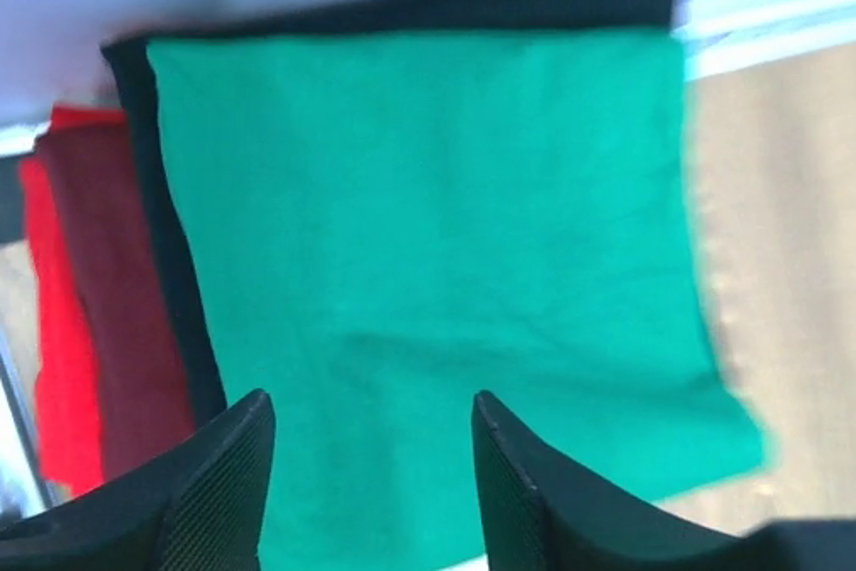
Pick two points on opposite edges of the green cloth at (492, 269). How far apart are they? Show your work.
Actual span ≈ 20.3 cm
Opposite edges: (210, 327), (687, 230)
Span in the image = √((687 − 210)² + (327 − 230)²) = 487 px
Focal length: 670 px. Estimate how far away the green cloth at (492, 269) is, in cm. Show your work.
Depth = focal length × actual span ÷ span in the image = 670 × 20.3 ÷ 487 = 27.9 cm
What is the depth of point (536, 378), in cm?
26.7
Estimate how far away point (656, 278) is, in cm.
28.6
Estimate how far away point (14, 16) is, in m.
0.222
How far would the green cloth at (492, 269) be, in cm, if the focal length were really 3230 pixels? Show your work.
Depth = focal length × actual span ÷ span in the image = 3230 × 20.3 ÷ 487 = 134.6 cm
